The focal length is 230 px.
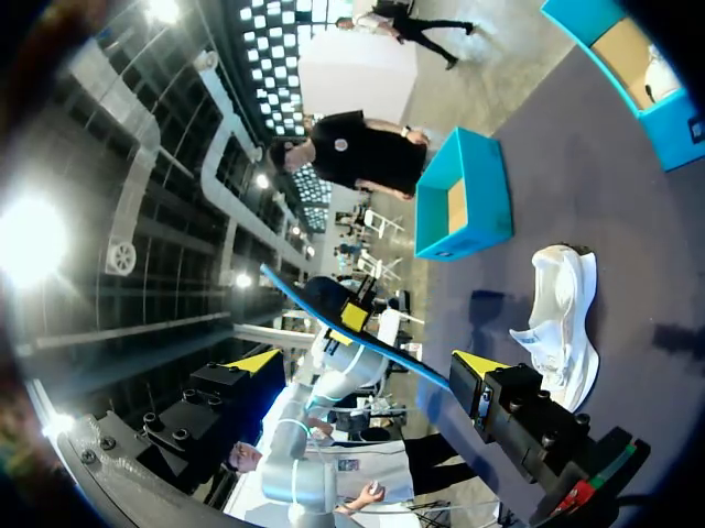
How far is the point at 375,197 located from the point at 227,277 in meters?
5.202

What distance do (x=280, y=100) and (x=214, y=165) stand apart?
2597mm

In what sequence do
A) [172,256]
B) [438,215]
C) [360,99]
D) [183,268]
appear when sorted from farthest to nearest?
[360,99] > [183,268] > [172,256] > [438,215]

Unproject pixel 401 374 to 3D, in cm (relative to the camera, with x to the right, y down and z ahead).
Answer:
(57.9, 180.4, 370.6)

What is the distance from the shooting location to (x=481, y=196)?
47.7cm

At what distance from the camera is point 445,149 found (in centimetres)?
60.2

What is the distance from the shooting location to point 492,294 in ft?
1.792

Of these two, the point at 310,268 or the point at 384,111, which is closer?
the point at 384,111

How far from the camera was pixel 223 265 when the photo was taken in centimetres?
556.6

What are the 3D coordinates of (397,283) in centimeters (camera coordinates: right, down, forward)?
(56.9, 25.1, 452.1)

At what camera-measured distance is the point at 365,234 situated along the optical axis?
685.6 centimetres

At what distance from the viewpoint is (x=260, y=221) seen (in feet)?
22.943

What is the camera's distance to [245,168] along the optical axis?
574.2cm

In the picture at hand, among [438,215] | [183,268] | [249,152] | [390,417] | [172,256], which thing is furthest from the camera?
[249,152]

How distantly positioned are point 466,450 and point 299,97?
7121 millimetres

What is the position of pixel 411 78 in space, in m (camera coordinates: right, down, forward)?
(0.997, -4.421, 3.914)

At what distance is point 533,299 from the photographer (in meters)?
0.394

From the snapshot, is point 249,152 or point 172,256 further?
point 249,152

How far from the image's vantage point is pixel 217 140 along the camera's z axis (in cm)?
415.6

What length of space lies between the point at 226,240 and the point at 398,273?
186.55 inches

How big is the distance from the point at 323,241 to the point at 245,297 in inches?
124.76

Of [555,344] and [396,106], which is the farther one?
[396,106]

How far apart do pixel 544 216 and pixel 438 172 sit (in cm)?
44.6
